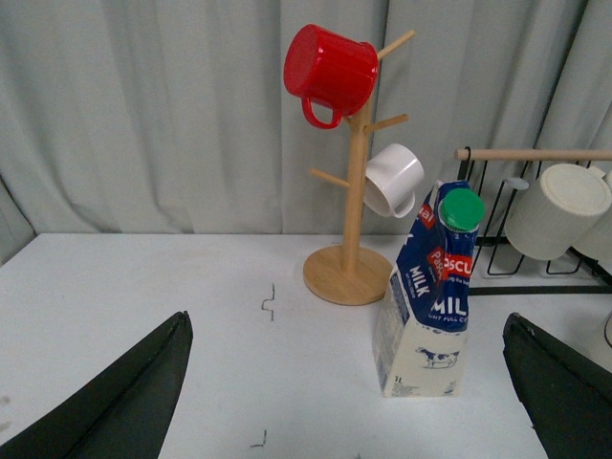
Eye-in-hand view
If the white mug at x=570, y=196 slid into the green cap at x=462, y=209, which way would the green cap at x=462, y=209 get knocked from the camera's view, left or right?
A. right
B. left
B
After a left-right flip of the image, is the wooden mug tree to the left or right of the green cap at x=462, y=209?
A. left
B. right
B
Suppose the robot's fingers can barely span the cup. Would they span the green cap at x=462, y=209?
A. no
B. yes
B
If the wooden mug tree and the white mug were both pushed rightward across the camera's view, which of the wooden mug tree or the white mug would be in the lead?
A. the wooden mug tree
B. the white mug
B
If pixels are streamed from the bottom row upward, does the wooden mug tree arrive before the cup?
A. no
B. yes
B
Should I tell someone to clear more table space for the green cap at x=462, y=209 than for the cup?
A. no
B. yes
A
